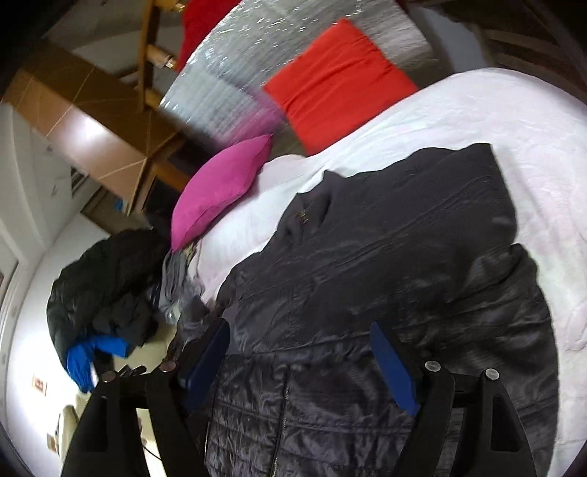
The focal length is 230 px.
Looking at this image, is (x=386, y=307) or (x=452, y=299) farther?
(x=386, y=307)

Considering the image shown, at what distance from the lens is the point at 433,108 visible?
0.30 meters

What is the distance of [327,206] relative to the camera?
35.7 cm

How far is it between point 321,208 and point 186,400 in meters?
0.33

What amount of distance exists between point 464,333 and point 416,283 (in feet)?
0.18

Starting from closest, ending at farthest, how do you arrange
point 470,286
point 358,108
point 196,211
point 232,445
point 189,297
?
1. point 470,286
2. point 232,445
3. point 358,108
4. point 196,211
5. point 189,297

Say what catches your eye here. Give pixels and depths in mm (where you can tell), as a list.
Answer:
- red cushion [338,84]: 487 mm
- pink pillow [220,186]: 525 mm
- dark quilted jacket [385,301]: 175 mm
- white bed cover [514,120]

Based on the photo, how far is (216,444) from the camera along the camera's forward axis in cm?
23.7

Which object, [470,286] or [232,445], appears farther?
[232,445]

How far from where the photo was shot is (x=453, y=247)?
142mm

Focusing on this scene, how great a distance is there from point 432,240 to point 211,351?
0.18 metres

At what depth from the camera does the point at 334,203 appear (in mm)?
344

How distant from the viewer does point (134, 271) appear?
2.076 feet

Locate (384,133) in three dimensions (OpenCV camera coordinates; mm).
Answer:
(170, -248, 373)

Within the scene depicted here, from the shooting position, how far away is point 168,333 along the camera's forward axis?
705 mm

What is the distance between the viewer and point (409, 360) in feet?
0.24

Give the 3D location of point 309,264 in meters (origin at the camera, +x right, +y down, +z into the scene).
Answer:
(0.015, 0.007, 0.290)

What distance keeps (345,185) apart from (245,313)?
10.03 inches
